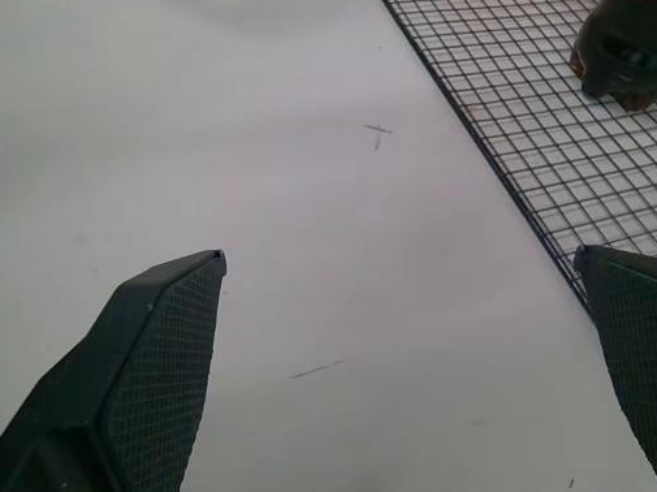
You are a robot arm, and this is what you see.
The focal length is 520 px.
(1) Which is the closer of the two, the point at (593, 303) or the point at (513, 11)?
Solution: The point at (593, 303)
(2) Tell me the distance from the viewpoint to the point at (461, 108). No need to be exact. Write numbers in words.
Solution: Twenty-seven centimetres
(3) What's the camera depth reading for the point at (518, 98)? No need to be exact. Write numbers in words.
Solution: Twenty-eight centimetres
(4) camera to the point at (146, 3) distance pls
No need to be exact. Write numbers in words.
Solution: Thirty centimetres
